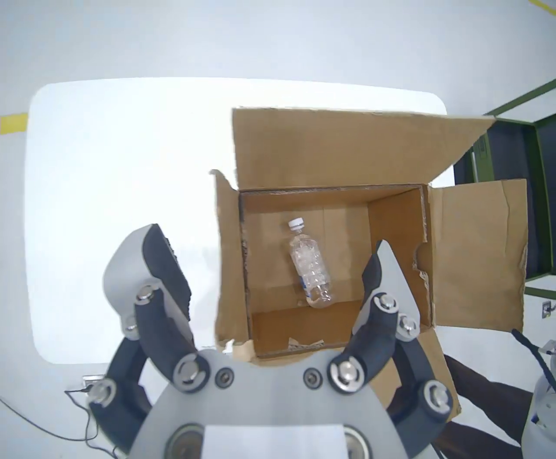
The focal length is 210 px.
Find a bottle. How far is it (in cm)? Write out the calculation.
Position in the image: (304, 249)
Endpoints: (293, 219), (324, 307)
Size in the image = sqrt((324 - 293)^2 + (307 - 219)^2) = 93 px
Real size: about 18.4 cm
Depth = focal length * real size / size in the image = 210 * 18.4 / 93 = 41.5 cm
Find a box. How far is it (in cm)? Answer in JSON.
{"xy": [352, 172], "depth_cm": 27.8}
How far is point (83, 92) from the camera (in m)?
0.399
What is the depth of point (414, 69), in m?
0.984
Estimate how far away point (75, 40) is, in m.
0.651
